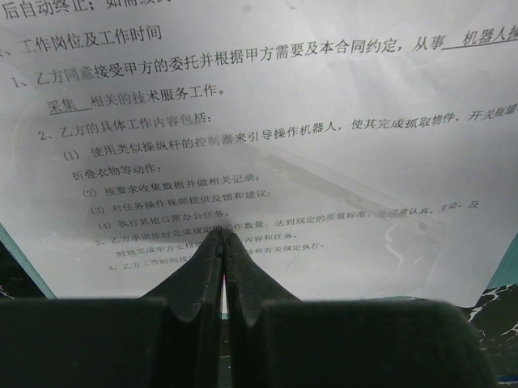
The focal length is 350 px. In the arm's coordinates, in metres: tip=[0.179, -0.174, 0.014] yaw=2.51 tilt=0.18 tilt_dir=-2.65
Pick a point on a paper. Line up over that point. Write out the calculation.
Paper: at (345, 129)
Spot straight below the gripper: (222, 238)
Error right in the image ≈ 0.040 m
Error up in the image ≈ 0.052 m
Image right, in the arm's axes = (cos(yaw), sin(yaw)) = (cos(2.51), sin(2.51)) = (-0.807, 0.590)
Image up, in the arm's axes = (-sin(yaw), cos(yaw)) = (-0.590, -0.807)
Move = error right × image right + error up × image up = 0.040 × (-0.807, 0.590) + 0.052 × (-0.590, -0.807) = (-0.063, -0.018) m
Goal = tip + move = (0.179, -0.174) + (-0.063, -0.018) = (0.116, -0.192) m
Length of the move = √((-0.063)² + (-0.018)²) = 0.066 m
Already lined up (within 0.02 m)? 0.066 ≥ 0.02, so no
